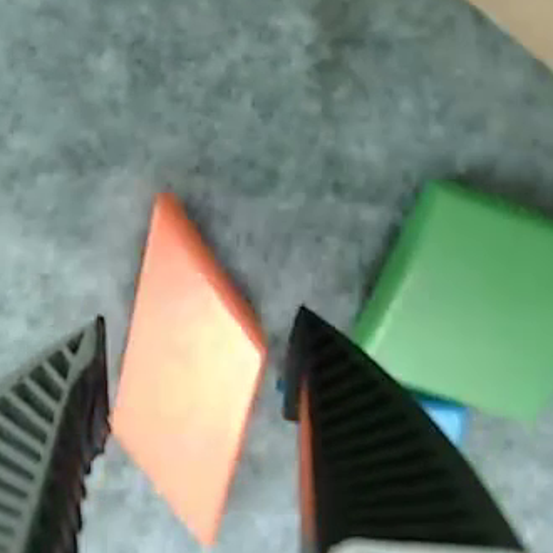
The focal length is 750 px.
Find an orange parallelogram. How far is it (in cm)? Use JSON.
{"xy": [188, 366], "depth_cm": 14.8}
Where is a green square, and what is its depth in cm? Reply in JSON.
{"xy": [491, 300], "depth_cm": 13.6}
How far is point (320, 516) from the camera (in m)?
0.09
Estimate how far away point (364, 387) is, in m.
0.11
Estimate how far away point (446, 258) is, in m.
0.13
